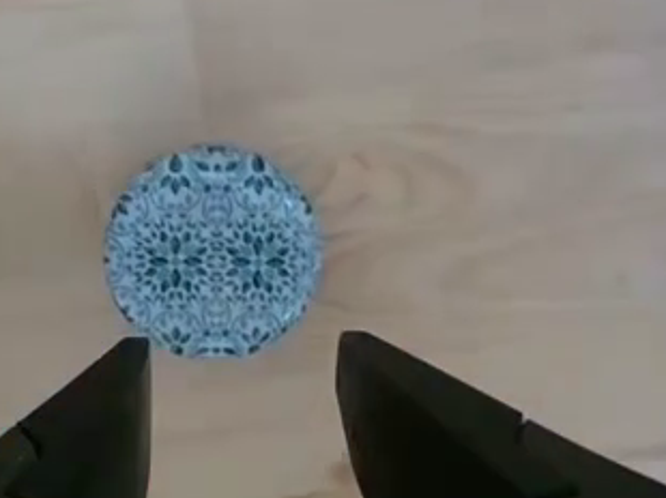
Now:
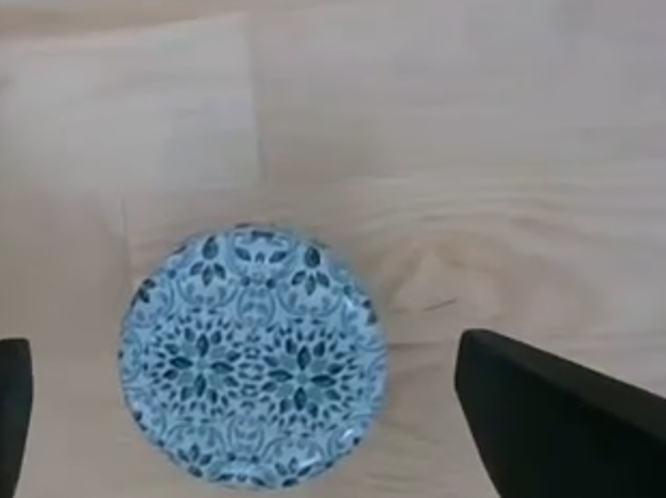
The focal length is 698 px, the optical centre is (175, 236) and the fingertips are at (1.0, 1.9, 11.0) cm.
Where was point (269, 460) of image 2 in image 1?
[237, 332]
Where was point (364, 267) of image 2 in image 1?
[294, 172]
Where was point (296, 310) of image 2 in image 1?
[250, 207]
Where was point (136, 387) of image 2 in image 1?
[123, 286]
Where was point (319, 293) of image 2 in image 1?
[266, 192]
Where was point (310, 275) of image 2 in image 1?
[258, 179]
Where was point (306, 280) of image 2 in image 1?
[255, 182]
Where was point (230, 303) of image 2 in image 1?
[196, 207]
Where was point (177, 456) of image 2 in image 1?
[161, 338]
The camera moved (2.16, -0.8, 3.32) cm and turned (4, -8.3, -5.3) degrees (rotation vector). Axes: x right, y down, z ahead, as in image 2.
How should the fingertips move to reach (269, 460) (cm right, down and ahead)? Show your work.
In image 1: (237, 332)
Lens distortion: small
Corrected for the turn = (237, 332) rotated by (-4, 8.3, 5.3) degrees = (330, 395)
Shift in y = 395 - 460 = -65 px
Pixels from centre = 395 - 236 = 159 px
Depth = (focal length · move down - pixels from centre · move ahead) / shift = (698 · (-0.8) - 159 · 3.32) / (-65) = (-558.4 - 527.88) / (-65) = -1086.28 / (-65) = 16.7 cm
Right of the camera = (x - centre x) · depth / focal length = (269 - 175) · 16.7 / 698 = 2.2 cm
Down from the camera = (y - centre y) · depth / focal length = (460 - 236) · 16.7 / 698 = 5.4 cm
From the fingertips = (right, down, depth) - fingertips = (2.2, 5.4, 16.7) - (1.0, 1.9, 11.0) = (1.2, 3.5, 5.7) cm
Is that point where the fingertips would close? no
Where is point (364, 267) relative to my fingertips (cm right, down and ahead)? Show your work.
In image 1: (294, 172)
Lens distortion: small
Corrected for the turn = (294, 172) rotated by (-4, 8.3, 5.3) degrees = (404, 236)
Shift in x = 404 - 364 = 40 px
Pixels from centre = 404 - 175 = 229 px
Depth = (focal length · move right - pixels from centre · move ahead) / shift = (698 · 2.16 - 229 · 3.32) / 40 = (1507.68 - 760.28) / 40 = 747.4 / 40 = 18.7 cm
Right of the camera = (x - centre x) · depth / focal length = (364 - 175) · 18.7 / 698 = 5.1 cm
Down from the camera = (y - centre y) · depth / focal length = (267 - 236) · 18.7 / 698 = 0.8 cm
From the fingertips = (right, down, depth) - fingertips = (5.1, 0.8, 18.7) - (1.0, 1.9, 11.0) = (4.1, -1.1, 7.7) cm
Is that point where the fingertips would close? no
